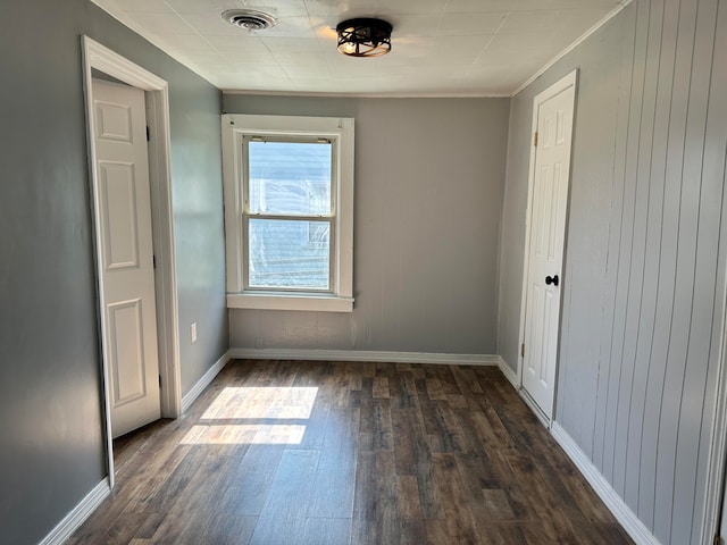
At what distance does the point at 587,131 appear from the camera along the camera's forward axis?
2.38 meters

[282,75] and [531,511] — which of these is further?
[282,75]

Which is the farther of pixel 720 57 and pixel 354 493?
pixel 354 493

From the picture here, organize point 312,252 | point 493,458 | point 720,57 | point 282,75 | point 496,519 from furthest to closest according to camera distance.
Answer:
point 312,252
point 282,75
point 493,458
point 496,519
point 720,57

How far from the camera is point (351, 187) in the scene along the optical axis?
3.80 metres

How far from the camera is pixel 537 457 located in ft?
8.37

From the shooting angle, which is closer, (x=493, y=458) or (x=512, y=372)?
(x=493, y=458)

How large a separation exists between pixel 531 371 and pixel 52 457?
2790 mm

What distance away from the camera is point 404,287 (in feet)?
13.0

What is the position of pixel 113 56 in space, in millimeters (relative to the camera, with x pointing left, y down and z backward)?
(1183, -1022, -2145)

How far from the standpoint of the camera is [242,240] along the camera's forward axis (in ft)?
13.0

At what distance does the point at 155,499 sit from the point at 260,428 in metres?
0.77

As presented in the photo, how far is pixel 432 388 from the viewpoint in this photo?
3.49m

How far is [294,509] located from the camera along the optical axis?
2078 mm

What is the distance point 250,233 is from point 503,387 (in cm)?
245

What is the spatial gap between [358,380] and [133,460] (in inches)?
66.1

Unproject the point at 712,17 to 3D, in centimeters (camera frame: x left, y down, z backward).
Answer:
(-116, -85, -151)

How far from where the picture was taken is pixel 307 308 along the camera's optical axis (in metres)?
3.96

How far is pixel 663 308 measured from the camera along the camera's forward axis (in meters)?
1.73

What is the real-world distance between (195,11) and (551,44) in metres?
1.86

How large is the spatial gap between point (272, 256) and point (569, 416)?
261 centimetres

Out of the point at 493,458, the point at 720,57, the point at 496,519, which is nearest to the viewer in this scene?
the point at 720,57

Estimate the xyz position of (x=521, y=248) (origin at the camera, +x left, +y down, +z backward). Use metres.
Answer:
(-1.19, -0.18, -3.40)
